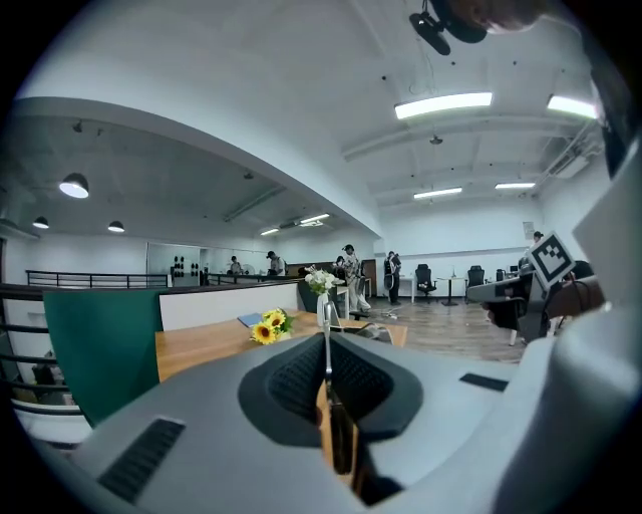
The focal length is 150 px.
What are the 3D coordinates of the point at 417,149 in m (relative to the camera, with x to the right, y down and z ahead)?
(1.949, -2.196, 2.373)

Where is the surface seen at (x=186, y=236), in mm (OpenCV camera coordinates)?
(-4651, -713, 4142)

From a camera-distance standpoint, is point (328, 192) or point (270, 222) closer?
point (328, 192)

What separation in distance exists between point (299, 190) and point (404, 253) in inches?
157.55

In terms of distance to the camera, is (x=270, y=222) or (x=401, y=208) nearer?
(x=401, y=208)

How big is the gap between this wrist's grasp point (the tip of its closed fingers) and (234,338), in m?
0.770

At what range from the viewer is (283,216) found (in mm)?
5692

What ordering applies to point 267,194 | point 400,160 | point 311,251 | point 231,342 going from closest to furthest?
point 231,342 < point 400,160 < point 267,194 < point 311,251

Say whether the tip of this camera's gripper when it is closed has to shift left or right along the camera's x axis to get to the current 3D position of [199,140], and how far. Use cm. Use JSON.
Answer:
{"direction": "left", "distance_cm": 99.4}

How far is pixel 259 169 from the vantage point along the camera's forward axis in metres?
1.355

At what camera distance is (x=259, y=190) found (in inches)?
157.75

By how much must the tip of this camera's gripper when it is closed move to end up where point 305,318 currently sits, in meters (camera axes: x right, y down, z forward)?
(-0.120, 0.375, 0.892)

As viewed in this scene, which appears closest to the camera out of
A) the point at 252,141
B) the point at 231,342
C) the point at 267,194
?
the point at 231,342

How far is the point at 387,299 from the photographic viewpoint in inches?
178.31

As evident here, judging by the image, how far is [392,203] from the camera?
4.545 meters

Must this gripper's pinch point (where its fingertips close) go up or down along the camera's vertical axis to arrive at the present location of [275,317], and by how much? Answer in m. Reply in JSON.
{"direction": "down", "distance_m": 0.198}

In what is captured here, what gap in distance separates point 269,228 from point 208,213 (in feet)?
7.979

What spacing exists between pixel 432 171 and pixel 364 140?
1.979 metres

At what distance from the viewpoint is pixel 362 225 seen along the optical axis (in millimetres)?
3456

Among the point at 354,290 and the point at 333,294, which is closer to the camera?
the point at 333,294

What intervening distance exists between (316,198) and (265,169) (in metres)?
0.878

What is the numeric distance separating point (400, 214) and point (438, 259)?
187.7 cm

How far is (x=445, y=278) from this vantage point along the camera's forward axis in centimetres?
348.6

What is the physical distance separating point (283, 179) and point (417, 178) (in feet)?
11.904

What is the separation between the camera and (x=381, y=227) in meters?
4.862

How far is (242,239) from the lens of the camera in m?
5.282

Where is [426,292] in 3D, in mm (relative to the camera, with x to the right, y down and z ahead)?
(3067, 1038, 3837)
